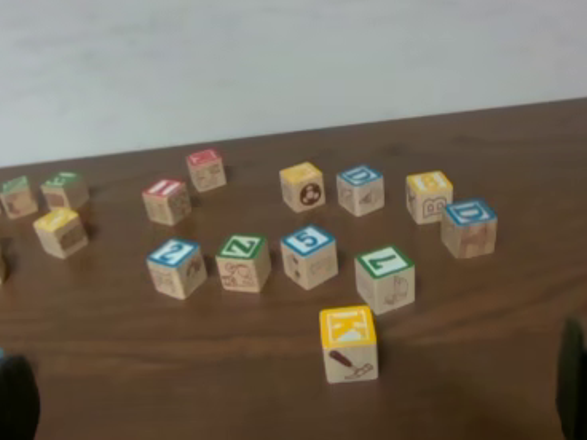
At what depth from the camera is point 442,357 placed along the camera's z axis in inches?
12.16

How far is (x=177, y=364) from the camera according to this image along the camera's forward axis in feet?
1.077

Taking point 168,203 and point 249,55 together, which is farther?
point 249,55

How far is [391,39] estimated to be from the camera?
0.568 m

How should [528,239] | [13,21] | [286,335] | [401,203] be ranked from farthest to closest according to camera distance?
[13,21], [401,203], [528,239], [286,335]

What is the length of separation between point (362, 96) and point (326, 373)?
15.03 inches

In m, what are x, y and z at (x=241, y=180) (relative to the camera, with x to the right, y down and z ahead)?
(-0.053, -0.040, 0.531)

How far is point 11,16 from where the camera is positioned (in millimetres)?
544

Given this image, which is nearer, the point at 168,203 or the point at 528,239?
the point at 528,239

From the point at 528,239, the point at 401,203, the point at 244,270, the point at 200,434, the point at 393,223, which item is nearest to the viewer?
the point at 200,434

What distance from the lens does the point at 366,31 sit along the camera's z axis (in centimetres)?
56.2

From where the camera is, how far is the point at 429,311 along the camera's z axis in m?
0.342

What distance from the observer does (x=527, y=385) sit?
0.938 feet

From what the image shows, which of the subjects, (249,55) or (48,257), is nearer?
(48,257)

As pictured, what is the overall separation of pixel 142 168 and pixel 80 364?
0.968 feet

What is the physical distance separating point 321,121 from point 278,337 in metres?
0.343

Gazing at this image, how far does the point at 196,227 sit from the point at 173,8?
0.814 ft

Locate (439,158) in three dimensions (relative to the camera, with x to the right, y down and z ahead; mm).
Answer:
(147, -62, 523)

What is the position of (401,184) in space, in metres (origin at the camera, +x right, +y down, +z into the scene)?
(0.101, -0.034, 0.487)

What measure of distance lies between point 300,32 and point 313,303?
330mm

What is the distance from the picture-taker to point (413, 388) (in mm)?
292

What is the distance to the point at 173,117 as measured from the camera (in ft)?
1.997

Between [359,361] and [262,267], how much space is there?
114mm
